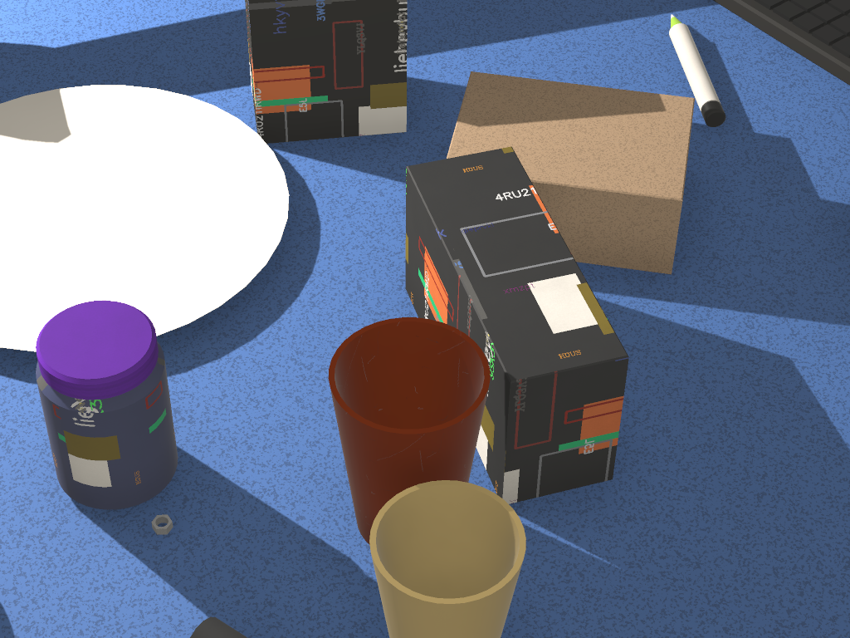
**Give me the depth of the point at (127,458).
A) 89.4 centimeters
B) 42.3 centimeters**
A) 89.4 centimeters

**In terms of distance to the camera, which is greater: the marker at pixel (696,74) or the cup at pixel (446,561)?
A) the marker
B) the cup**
A) the marker

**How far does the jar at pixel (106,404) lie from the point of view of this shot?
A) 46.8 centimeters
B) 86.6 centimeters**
B) 86.6 centimeters

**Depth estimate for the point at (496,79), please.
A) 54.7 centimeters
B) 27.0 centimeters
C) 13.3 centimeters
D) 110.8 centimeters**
D) 110.8 centimeters

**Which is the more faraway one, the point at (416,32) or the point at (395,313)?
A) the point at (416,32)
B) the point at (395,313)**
A) the point at (416,32)

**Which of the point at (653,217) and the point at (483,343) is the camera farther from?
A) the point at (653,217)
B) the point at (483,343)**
A) the point at (653,217)

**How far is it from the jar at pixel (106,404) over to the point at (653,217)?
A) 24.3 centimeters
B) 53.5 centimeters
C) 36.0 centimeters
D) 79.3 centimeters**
C) 36.0 centimeters

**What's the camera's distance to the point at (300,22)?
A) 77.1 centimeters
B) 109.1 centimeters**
B) 109.1 centimeters

